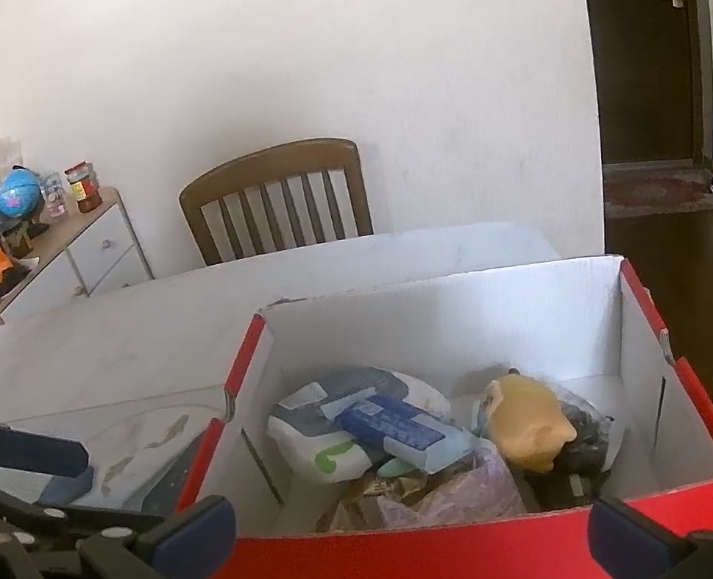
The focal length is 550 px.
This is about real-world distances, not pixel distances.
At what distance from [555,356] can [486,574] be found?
0.220m

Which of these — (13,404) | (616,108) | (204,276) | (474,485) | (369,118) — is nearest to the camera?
(474,485)

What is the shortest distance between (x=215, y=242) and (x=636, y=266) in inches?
61.61

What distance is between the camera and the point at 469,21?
1.177 meters

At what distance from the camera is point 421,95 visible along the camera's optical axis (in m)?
1.277

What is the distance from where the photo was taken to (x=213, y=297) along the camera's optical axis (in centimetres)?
72.9

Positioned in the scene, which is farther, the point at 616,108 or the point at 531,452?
the point at 616,108

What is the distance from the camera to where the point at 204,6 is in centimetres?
120.0

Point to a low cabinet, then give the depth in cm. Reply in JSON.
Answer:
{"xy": [81, 254], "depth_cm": 125.0}

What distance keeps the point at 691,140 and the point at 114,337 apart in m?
3.126

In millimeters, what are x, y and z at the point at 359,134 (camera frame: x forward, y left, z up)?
(1338, -2, 390)

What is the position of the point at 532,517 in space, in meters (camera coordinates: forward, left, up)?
(0.201, -0.071, -0.092)

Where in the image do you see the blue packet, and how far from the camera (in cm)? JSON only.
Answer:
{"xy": [396, 426], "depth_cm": 32.3}

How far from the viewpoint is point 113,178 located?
143.9 centimetres

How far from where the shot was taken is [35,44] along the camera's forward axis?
48.92 inches

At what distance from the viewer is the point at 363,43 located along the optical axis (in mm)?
1226

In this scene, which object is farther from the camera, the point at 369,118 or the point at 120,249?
the point at 120,249

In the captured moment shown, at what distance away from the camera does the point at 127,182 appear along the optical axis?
144.1 centimetres

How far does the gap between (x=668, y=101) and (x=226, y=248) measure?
254.4 centimetres
